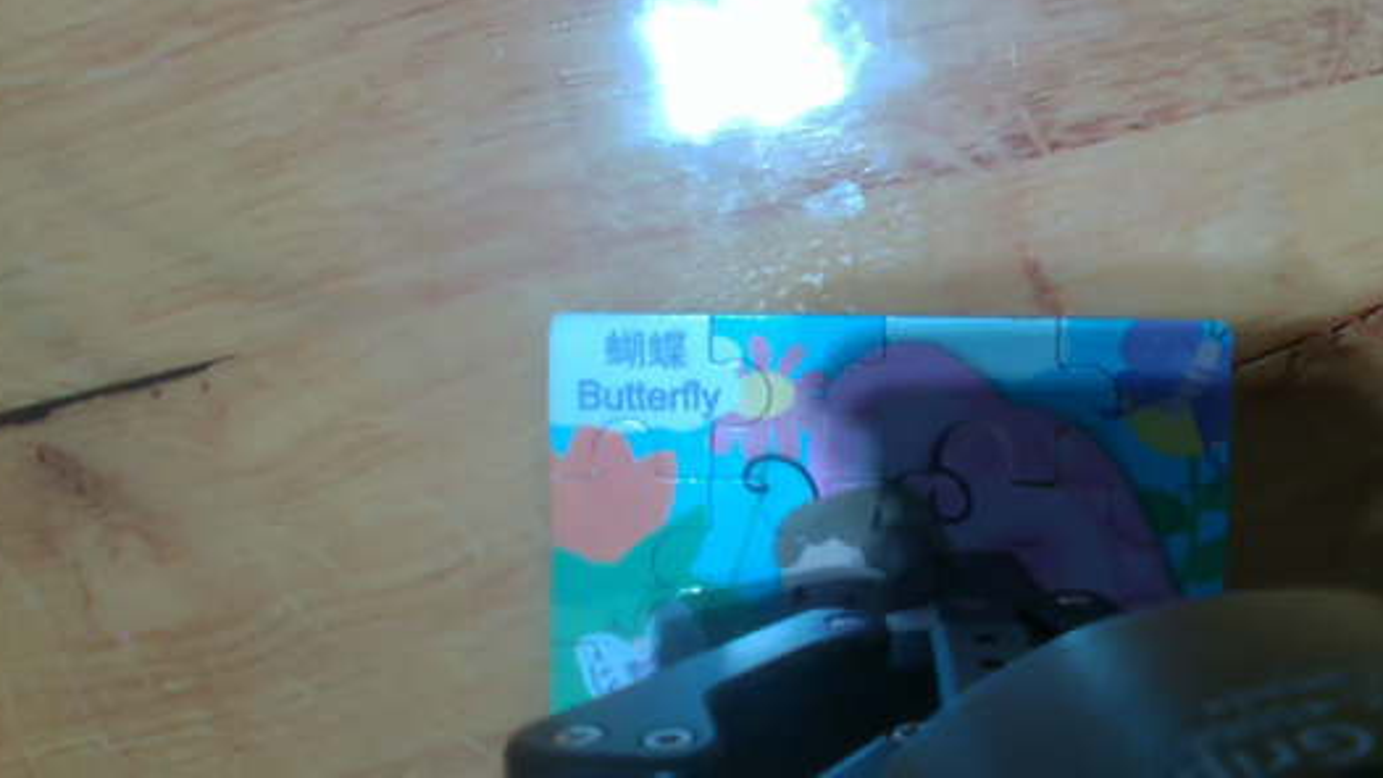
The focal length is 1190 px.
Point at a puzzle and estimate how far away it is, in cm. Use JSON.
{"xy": [792, 450], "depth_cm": 21.4}
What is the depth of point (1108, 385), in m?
0.21
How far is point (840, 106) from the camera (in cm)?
21.1
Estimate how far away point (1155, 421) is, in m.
0.21
